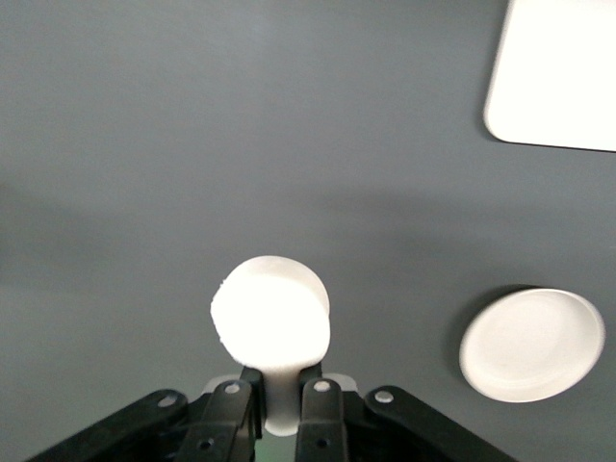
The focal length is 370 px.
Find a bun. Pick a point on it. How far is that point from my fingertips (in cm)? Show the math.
Where the fingertips would meet: pixel (287, 376), depth ≈ 16.4 cm
Bun: pixel (271, 313), depth ≈ 13.3 cm
Ahead = object depth - fingertip depth = 13.3 - 16.4 = -3.1 cm
Right of the fingertips ≈ -0.4 cm
Down from the fingertips ≈ -3.4 cm
Total distance = √(ahead² + right² + down²) = √((-3.1)² + (-0.4)² + (-3.4)²) = 4.6 cm
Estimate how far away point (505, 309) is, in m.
0.53
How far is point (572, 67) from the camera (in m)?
0.42
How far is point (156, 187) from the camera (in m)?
0.48
